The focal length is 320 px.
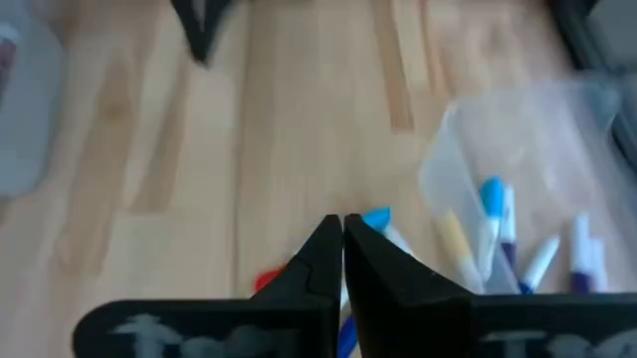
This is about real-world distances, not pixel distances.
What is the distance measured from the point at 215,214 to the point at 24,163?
16.4 cm

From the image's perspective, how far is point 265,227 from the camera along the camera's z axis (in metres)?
0.262

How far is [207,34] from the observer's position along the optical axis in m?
0.206

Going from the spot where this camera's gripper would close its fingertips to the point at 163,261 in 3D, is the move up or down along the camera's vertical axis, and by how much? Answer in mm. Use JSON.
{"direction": "down", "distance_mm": 45}

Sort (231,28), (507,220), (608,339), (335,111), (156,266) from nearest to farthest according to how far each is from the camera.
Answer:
(608,339)
(156,266)
(507,220)
(335,111)
(231,28)

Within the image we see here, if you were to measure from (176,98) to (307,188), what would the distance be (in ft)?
0.501

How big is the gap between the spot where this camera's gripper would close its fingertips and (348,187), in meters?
0.170

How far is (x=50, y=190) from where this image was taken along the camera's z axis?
26.6 cm

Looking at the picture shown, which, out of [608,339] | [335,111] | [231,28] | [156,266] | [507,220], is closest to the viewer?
[608,339]

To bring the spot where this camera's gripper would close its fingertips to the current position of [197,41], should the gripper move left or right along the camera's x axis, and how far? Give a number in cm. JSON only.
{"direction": "left", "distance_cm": 8.6}

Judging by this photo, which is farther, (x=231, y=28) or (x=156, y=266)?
(x=231, y=28)

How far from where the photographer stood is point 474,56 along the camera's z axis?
1.124 ft

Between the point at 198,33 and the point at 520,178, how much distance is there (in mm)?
285

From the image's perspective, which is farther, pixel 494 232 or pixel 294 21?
pixel 294 21

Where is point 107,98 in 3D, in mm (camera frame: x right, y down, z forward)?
(-196, -74, 303)

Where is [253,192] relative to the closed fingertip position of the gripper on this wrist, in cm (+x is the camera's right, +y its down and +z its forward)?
(-6.3, -0.6, 16.4)

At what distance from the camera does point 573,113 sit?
31.8 cm

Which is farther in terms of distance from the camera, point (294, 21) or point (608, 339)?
point (294, 21)

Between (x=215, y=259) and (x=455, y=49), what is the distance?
31.7 centimetres

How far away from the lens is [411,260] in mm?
75

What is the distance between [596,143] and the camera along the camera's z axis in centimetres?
30.5

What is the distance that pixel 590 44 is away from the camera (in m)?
0.335

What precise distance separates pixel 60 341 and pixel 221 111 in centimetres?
21.3

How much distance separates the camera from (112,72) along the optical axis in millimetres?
316

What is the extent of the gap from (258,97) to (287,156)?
69mm

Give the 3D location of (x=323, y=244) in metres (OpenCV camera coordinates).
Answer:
(0.002, 0.017, 0.083)

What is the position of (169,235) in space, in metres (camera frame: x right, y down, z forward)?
(-0.116, 0.045, 0.257)
